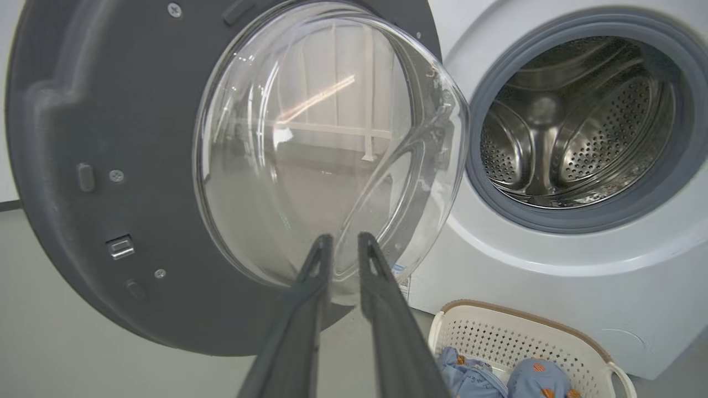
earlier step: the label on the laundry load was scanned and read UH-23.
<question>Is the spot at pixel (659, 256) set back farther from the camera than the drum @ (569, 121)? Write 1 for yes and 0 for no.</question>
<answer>0</answer>
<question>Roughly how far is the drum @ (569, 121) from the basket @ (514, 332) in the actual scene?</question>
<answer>roughly 500 mm</answer>
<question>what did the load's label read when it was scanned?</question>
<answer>it read UH-23</answer>
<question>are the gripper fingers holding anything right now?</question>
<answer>no, there's nothing between them.</answer>
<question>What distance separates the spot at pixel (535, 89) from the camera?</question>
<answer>roughly 646 mm</answer>
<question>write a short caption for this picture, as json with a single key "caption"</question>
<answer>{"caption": "robot gripper in front of an open washing machine with a laundry basket below"}</answer>
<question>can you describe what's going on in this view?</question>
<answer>a white front-loading washing machine stands with its round door swung wide open, showing the metal drum inside. below it on the floor is a cream basket with some blue fabric in it. two dark gripper fingers reach in from the bottom of the view.</answer>
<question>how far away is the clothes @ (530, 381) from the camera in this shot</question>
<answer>roughly 444 mm</answer>
